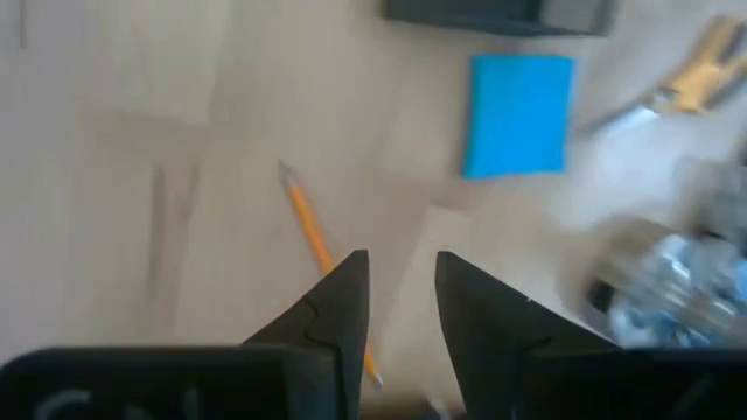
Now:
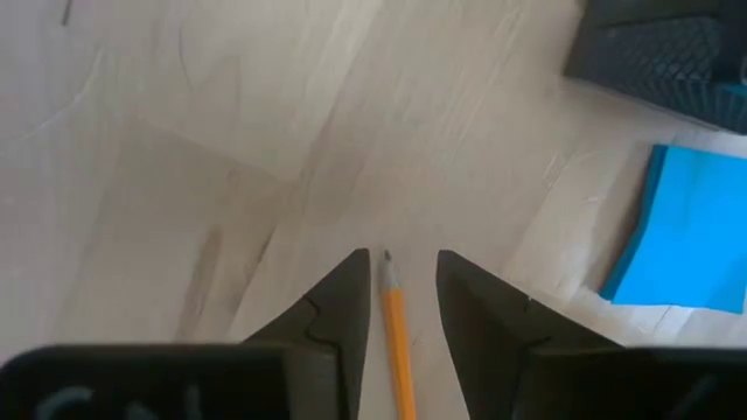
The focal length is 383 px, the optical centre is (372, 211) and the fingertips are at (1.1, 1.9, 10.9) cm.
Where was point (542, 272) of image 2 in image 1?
[411, 165]
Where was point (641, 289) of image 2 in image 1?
[487, 166]
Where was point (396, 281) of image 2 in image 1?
[296, 184]
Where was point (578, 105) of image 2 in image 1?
[401, 39]
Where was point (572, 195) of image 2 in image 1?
[413, 100]
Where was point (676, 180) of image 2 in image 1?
[494, 82]
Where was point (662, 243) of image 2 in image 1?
[493, 130]
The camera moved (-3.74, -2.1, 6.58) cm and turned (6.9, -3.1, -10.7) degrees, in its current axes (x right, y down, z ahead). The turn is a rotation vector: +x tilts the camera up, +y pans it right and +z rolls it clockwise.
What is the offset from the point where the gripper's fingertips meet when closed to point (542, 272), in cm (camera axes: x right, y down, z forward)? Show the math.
Match in image 1: (411, 165)
Lens distortion: small
Without the rotation = (411, 165) rotated by (-6.9, 3.1, 10.7) degrees = (435, 221)
Disparity in x = 435 - 542 = -107 px
Pixels from centre = 435 - 372 = 63 px
Depth = (focal length * move right - pixels from centre * move ahead) / disparity = (383 * (-3.74) - 63 * 6.58) / (-107) = (-1432.42 - 414.54) / (-107) = -1846.96 / (-107) = 17.3 cm
Right of the camera = (x - centre x) * depth / focal length = (542 - 372) * 17.3 / 383 = 7.7 cm
Down from the camera = (y - centre y) * depth / focal length = (272 - 211) * 17.3 / 383 = 2.8 cm
Offset = (right, down, depth) - fingertips = (7.7, 2.8, 17.3) - (1.1, 1.9, 10.9) = (6.6, 0.9, 6.4) cm
Between the fingers? no
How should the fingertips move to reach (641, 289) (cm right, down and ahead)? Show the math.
Match in image 1: (487, 166)
Lens distortion: small
Without the rotation = (487, 166) rotated by (-6.9, 3.1, 10.7) degrees = (512, 236)
Disparity in x = 512 - 641 = -129 px
Pixels from centre = 512 - 372 = 140 px
Depth = (focal length * move right - pixels from centre * move ahead) / disparity = (383 * (-3.74) - 140 * 6.58) / (-129) = (-1432.42 - 921.2) / (-129) = -2353.62 / (-129) = 18.2 cm
Right of the camera: about 13.0 cm
Down from the camera: about 3.8 cm
Offset = (right, down, depth) - fingertips = (13.0, 3.8, 18.2) - (1.1, 1.9, 10.9) = (11.9, 1.9, 7.3) cm
Between the fingers? no
